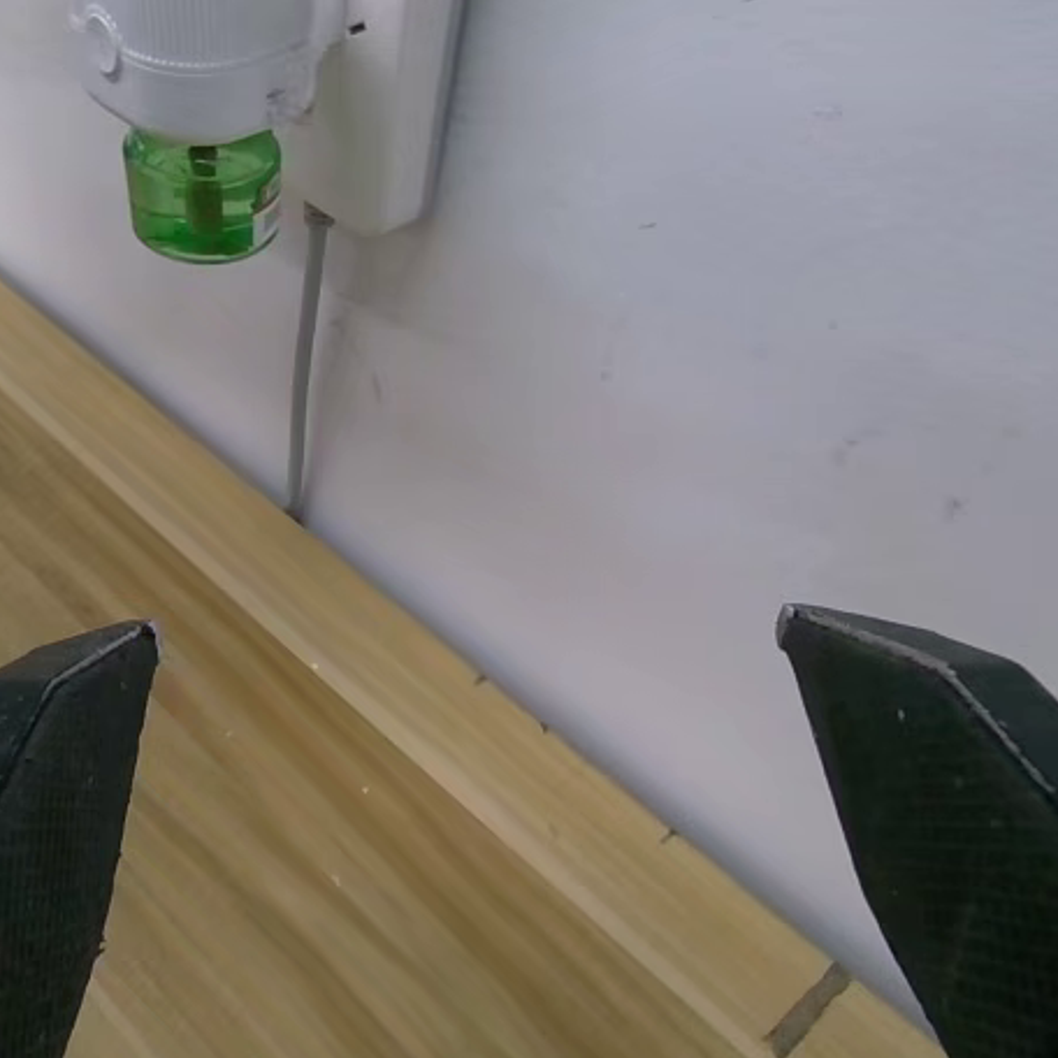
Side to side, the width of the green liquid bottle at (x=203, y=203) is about 1.6 inches.
